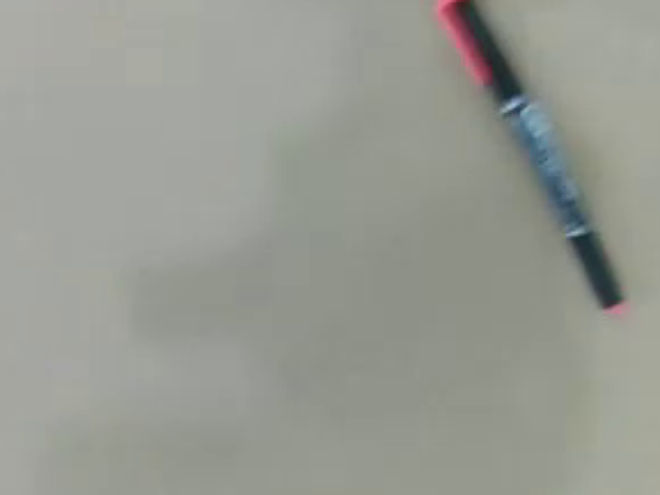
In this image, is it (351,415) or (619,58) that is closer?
(619,58)

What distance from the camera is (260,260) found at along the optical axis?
0.320 metres

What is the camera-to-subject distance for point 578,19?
297 mm

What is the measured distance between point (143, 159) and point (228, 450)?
12.4cm

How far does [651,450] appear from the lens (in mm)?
325

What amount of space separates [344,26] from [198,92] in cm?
6.1

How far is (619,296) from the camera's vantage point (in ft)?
1.007

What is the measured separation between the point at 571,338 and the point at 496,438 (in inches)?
2.02

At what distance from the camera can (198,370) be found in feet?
1.082

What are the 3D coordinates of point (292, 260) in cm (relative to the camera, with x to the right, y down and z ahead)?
(-1.4, 0.5, 32.0)

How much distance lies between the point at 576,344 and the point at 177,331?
0.522 ft

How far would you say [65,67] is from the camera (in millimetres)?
311

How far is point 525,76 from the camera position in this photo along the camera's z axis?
0.992 feet

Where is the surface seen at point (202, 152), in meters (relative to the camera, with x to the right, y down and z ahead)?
(-0.048, -0.037, 0.314)

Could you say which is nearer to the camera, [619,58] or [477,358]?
[619,58]

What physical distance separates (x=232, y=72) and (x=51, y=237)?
0.099 meters

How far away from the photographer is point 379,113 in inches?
12.12

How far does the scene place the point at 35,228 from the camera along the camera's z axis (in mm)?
323

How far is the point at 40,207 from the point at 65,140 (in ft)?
0.096

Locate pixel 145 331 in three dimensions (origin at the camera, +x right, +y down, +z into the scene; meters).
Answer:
(-0.074, 0.033, 0.328)
